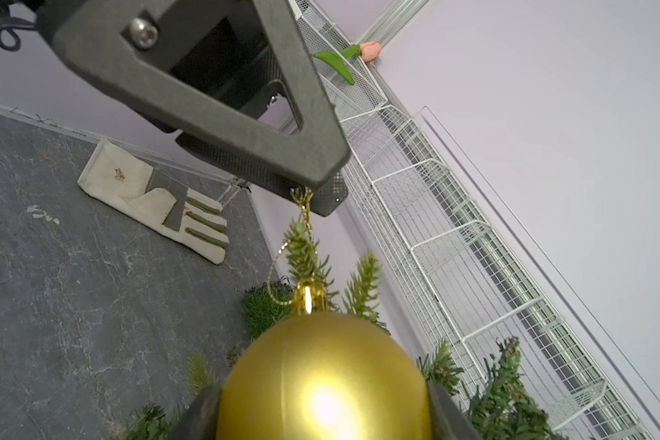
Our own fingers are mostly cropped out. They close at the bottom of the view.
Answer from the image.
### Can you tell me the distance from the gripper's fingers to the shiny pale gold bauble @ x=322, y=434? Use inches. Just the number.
1.0

